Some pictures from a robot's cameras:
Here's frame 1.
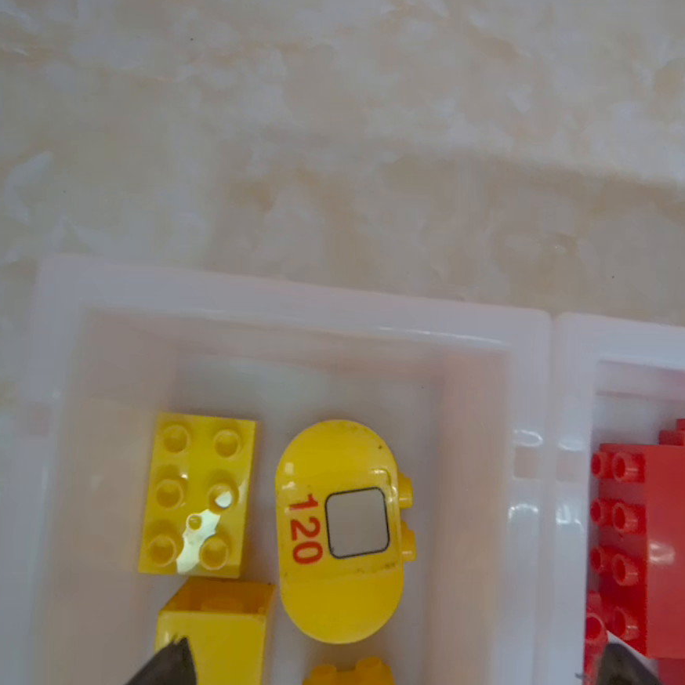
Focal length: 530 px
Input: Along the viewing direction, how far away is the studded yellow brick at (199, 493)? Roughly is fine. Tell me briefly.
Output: The studded yellow brick at (199, 493) is at a depth of 17 cm.
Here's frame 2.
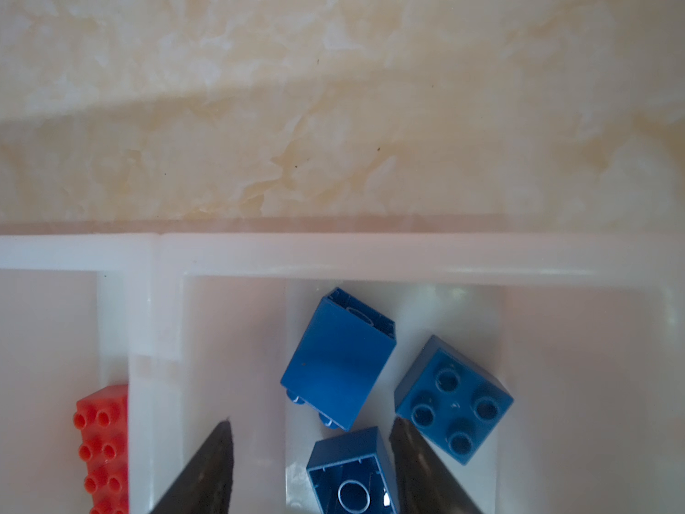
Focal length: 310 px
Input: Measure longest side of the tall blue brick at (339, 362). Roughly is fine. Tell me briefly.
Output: The actual length of the tall blue brick at (339, 362) is close to 5 cm.
